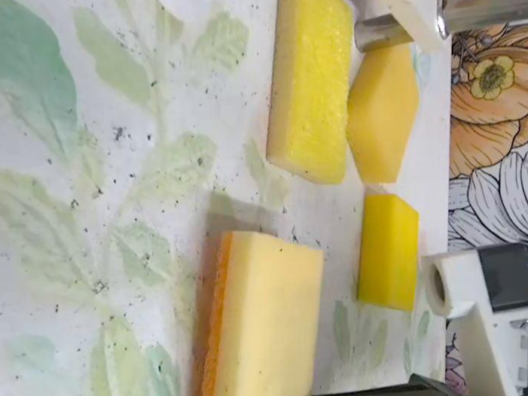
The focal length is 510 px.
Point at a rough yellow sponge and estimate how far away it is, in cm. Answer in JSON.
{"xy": [307, 86], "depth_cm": 30.5}
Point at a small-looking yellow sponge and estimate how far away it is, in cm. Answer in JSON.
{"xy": [392, 223], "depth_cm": 42.1}
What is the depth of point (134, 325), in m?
0.213
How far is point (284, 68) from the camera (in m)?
0.304
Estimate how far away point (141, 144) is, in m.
0.217
